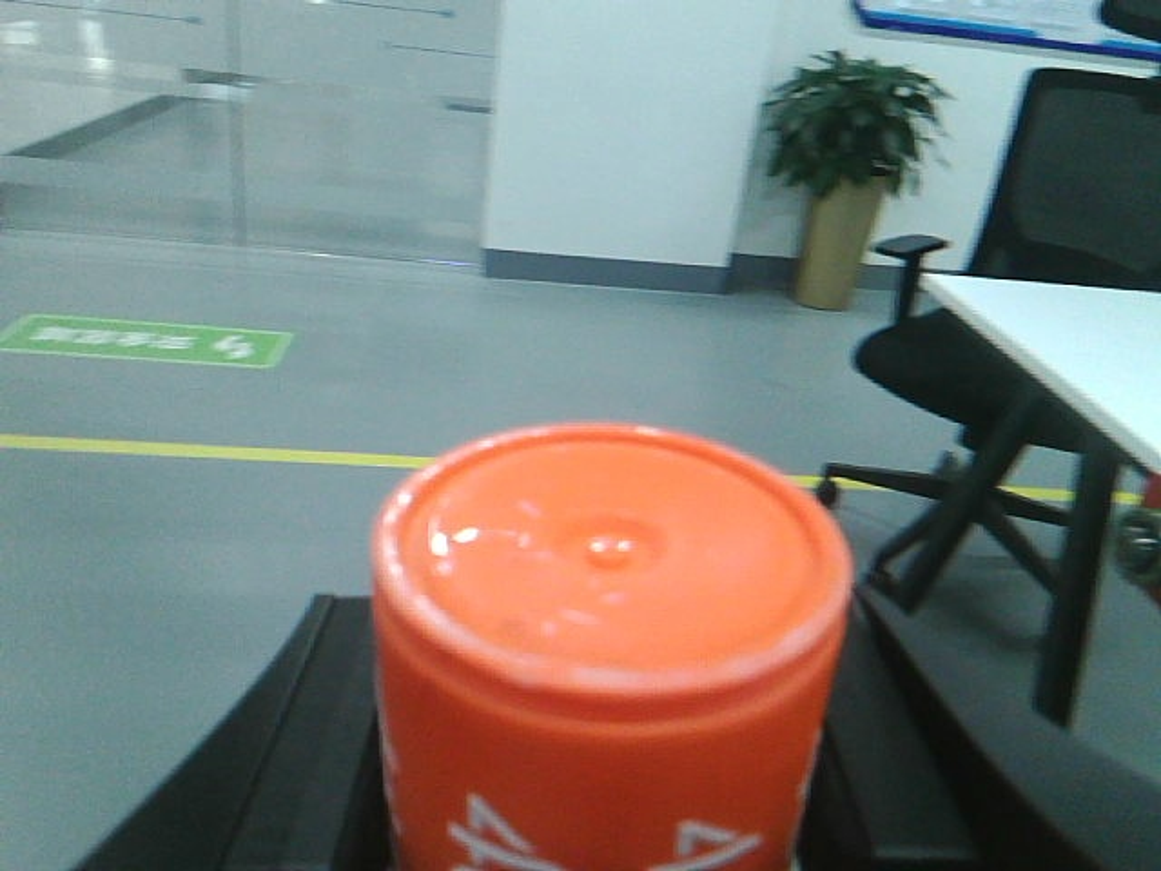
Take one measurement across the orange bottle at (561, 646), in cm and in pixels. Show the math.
Physical size ≈ 4.4 cm
Endpoints: (376, 646), (840, 646)
Apparent size = 840 - 376 = 464 px
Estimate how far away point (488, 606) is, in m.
0.08
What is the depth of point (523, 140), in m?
3.40
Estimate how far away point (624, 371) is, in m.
2.83
